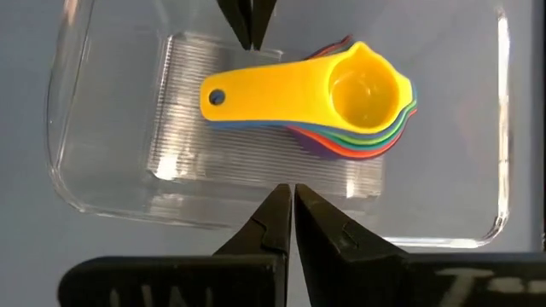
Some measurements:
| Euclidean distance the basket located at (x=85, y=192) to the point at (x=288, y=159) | 162 mm |
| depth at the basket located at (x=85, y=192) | 210 mm |
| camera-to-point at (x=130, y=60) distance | 226 mm |
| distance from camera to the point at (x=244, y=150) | 236 mm |
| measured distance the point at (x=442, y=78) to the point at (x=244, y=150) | 215 mm |
